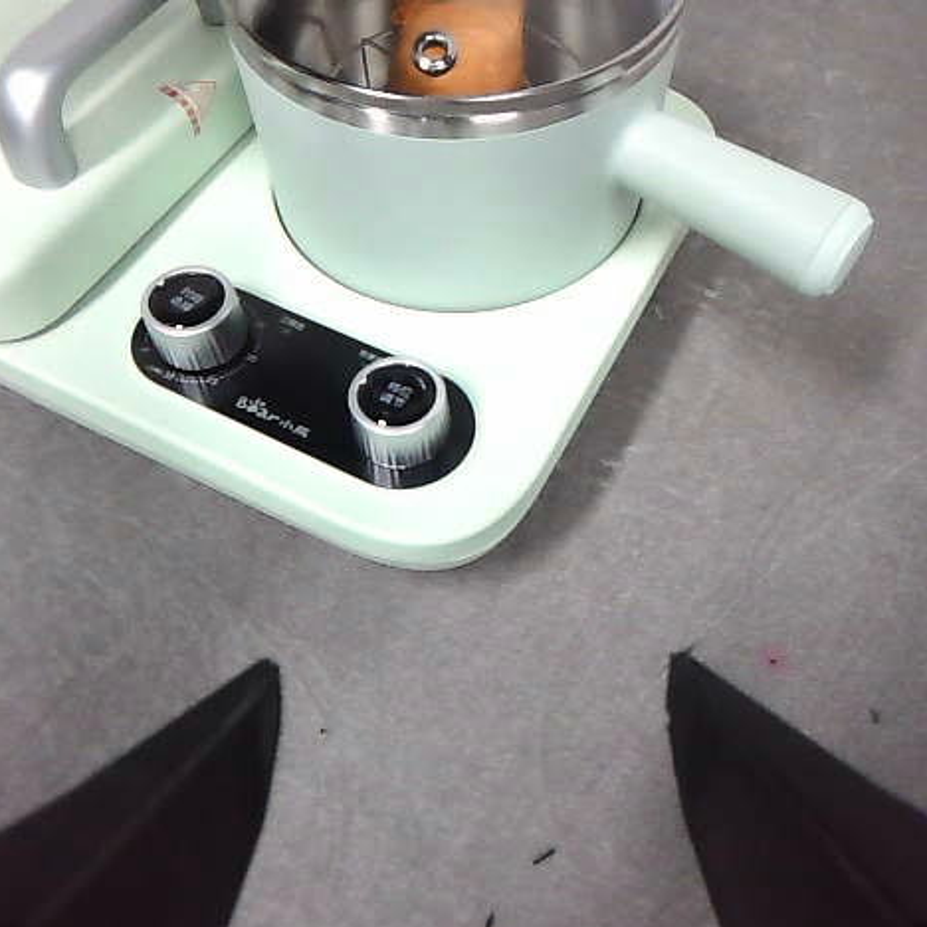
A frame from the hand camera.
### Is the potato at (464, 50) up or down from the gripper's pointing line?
Up.

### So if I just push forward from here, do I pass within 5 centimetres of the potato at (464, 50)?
No.

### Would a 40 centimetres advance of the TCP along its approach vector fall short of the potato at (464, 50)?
No.

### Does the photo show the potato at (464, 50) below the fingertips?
No.

